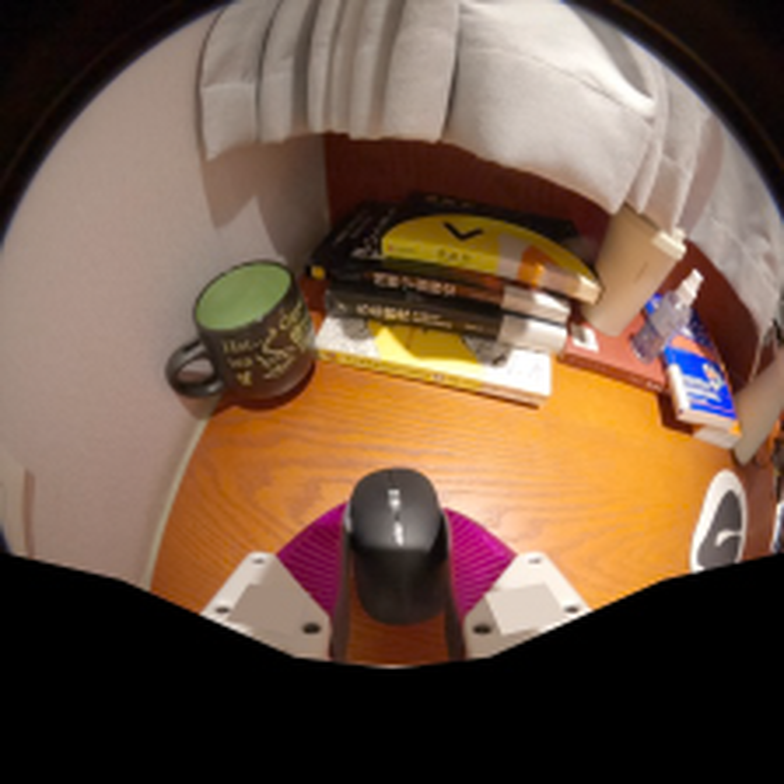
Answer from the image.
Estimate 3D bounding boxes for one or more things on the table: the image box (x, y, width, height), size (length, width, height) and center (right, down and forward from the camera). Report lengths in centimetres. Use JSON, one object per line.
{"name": "black mug", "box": [164, 259, 151, 140], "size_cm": [11.9, 8.5, 9.9], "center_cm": [-11.7, -2.7, 22.4]}

